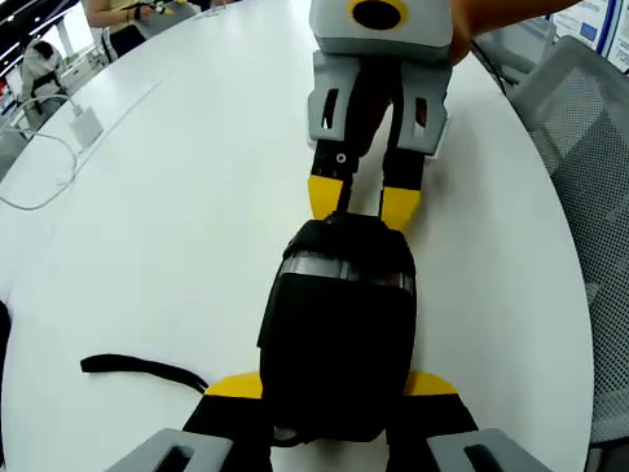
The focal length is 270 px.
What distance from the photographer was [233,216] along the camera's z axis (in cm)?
20.0

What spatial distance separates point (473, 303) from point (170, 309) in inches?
7.89

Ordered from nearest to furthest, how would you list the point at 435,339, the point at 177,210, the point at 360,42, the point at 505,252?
the point at 360,42, the point at 435,339, the point at 505,252, the point at 177,210

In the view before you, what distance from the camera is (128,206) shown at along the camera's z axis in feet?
0.724

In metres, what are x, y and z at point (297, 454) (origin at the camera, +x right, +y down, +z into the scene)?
(-0.012, 0.115, 0.110)

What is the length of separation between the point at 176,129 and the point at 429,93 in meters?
0.278

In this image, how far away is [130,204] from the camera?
0.726 ft

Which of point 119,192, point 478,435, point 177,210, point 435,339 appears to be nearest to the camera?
point 478,435

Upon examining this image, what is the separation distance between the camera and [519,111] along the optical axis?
27.9 centimetres

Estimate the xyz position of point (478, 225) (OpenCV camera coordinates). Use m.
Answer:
(0.123, -0.009, 0.179)

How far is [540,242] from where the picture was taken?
6.54 inches

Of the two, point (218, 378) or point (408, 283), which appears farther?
point (218, 378)

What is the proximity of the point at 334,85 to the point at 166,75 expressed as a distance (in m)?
0.472

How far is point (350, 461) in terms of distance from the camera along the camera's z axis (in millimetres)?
105

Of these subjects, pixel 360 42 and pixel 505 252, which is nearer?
pixel 360 42

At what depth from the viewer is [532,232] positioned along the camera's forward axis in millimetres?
172

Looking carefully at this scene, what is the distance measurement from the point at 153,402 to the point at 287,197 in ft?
0.581

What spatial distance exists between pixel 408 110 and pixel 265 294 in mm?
140

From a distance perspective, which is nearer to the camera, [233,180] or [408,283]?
[408,283]

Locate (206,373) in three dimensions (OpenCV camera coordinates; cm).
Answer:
(-6.7, 8.1, 14.0)

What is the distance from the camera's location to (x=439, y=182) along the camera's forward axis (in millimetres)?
204

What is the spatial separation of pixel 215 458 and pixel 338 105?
0.174 m

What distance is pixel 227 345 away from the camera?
0.149m
